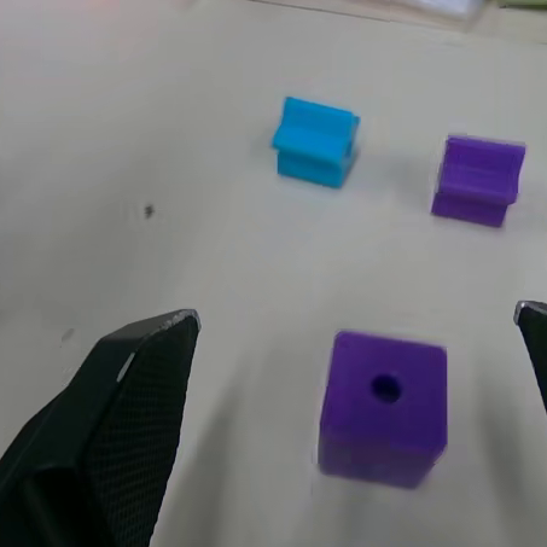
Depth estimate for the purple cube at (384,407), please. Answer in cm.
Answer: 10.8cm.
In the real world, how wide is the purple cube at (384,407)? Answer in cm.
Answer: 2.8cm.
